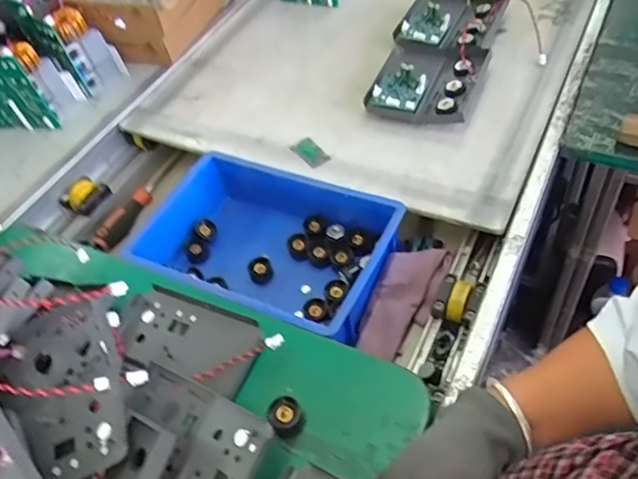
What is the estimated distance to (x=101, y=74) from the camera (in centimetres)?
90.7

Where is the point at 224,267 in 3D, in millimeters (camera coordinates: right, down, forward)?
(-125, 38, 738)

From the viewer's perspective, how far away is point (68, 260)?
64.3 cm

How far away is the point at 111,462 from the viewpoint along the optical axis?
1.503 ft

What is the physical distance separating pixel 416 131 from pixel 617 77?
291 mm

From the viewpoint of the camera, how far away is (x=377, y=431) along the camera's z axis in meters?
0.493

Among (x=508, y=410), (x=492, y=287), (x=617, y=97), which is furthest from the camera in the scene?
(x=617, y=97)

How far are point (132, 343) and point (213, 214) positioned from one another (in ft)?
0.808

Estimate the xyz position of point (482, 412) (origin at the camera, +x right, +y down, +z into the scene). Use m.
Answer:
(0.107, 0.113, 0.351)

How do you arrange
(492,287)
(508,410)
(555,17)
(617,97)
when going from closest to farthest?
(508,410), (492,287), (617,97), (555,17)

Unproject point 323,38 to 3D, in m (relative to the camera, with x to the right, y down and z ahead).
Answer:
(0.008, -0.342, 0.932)

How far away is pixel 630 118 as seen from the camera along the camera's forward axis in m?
0.655

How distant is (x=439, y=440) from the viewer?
0.340 m

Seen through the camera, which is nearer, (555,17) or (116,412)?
(116,412)

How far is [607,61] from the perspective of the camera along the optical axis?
76.0 centimetres

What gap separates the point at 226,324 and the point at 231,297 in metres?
0.045

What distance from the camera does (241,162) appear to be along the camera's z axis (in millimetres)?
753

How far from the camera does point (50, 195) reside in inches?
32.00

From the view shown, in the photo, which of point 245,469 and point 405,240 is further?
point 405,240

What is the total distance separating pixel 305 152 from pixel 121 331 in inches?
13.14

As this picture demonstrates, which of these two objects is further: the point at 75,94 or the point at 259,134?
the point at 75,94

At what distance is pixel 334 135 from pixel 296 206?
4.42 inches

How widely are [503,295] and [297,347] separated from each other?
22.1cm
